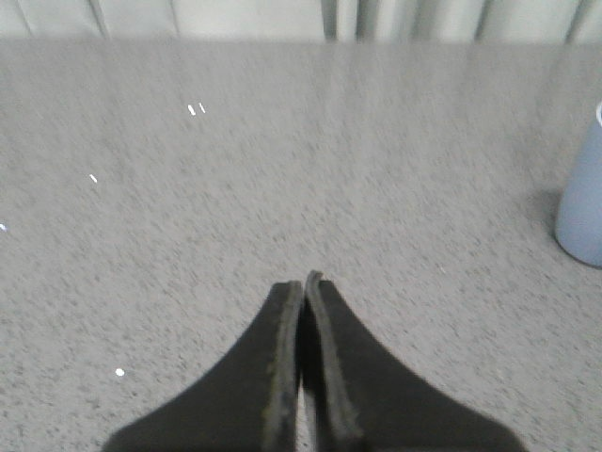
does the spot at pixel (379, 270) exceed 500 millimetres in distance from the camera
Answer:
No.
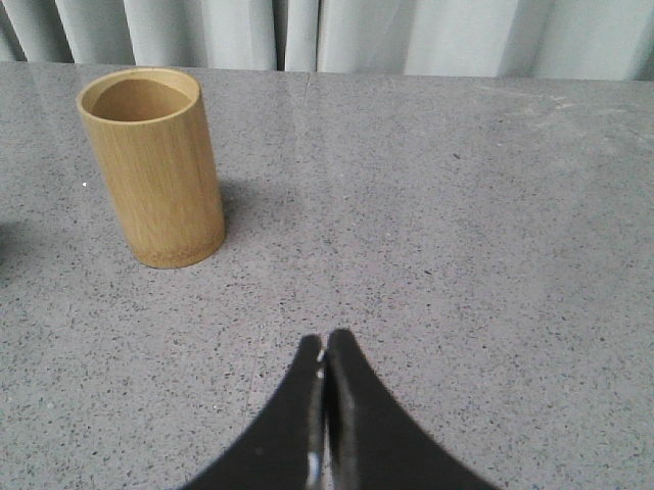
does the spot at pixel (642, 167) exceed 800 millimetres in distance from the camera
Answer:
No.
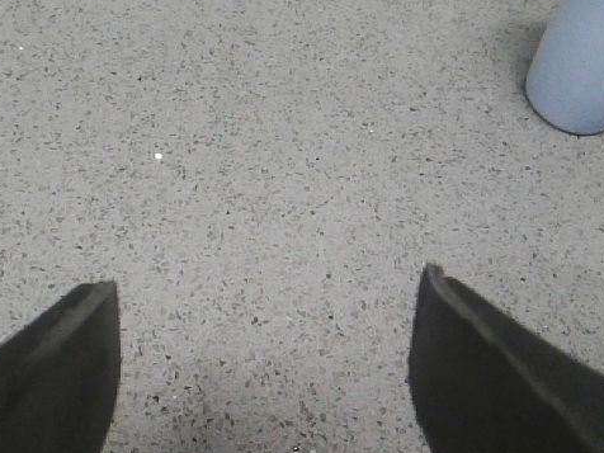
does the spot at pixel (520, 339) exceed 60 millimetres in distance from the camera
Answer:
Yes.
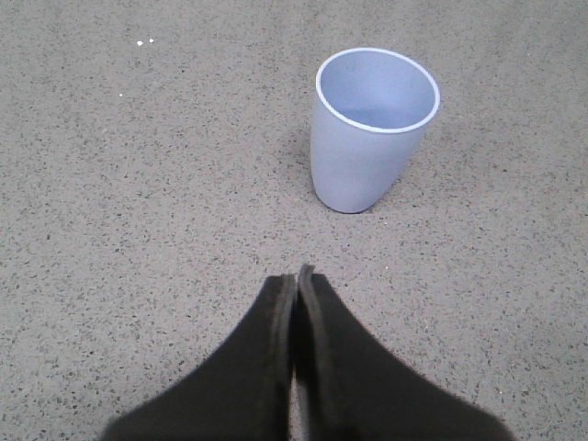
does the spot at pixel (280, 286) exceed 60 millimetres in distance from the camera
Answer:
Yes.
